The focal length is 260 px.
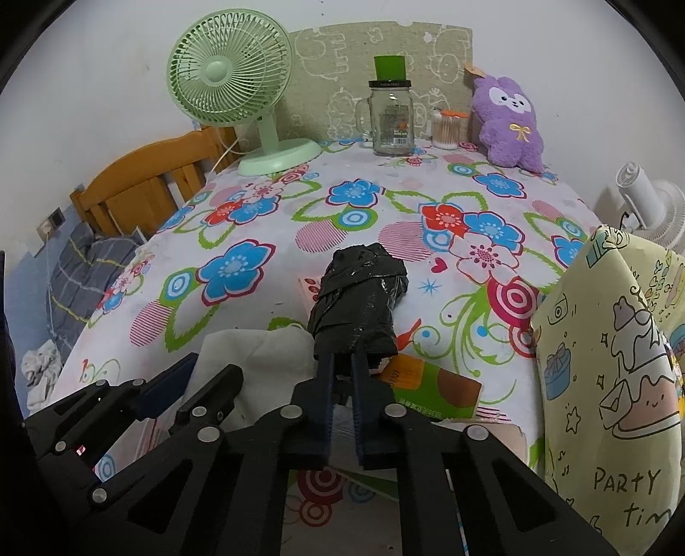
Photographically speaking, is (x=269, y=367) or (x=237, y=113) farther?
(x=237, y=113)

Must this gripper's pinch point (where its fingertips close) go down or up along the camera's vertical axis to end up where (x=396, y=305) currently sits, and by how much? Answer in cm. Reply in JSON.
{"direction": "up", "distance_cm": 2.8}

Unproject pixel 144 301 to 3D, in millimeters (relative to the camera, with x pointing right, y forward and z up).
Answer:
(-220, 237, -9)

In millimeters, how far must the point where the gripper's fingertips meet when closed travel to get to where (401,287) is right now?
72

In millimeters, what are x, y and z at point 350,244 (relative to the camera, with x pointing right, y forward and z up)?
(10, 248, 46)

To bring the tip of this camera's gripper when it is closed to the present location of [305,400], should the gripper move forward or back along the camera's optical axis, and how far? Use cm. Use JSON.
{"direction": "back", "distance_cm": 4.1}

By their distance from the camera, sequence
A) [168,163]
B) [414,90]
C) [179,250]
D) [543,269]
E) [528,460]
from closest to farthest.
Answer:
1. [528,460]
2. [543,269]
3. [179,250]
4. [414,90]
5. [168,163]

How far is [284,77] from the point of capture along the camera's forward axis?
290 millimetres

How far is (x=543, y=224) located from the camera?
0.791ft

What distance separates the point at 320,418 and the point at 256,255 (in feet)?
0.69

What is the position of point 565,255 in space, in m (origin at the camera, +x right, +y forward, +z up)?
(0.239, 0.202, 0.040)

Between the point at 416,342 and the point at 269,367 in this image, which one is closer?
the point at 269,367

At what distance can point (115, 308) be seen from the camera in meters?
0.24

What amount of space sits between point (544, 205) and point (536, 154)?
157 mm

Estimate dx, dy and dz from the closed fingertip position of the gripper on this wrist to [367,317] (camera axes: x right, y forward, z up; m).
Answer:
(0.012, 0.005, 0.024)

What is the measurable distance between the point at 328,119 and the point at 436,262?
0.47m

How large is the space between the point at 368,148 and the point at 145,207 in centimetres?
75.5

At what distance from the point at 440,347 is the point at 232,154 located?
2.061 feet

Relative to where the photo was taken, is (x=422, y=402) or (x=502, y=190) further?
(x=502, y=190)

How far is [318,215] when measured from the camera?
0.29 m

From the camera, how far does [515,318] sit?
167 millimetres

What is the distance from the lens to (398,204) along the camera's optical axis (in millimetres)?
291

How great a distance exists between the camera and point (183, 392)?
0.13 metres

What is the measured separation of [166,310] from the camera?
22.3 cm

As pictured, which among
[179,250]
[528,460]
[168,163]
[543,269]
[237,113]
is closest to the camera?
[528,460]

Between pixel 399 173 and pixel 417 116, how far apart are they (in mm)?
244

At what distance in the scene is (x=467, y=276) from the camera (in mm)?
202
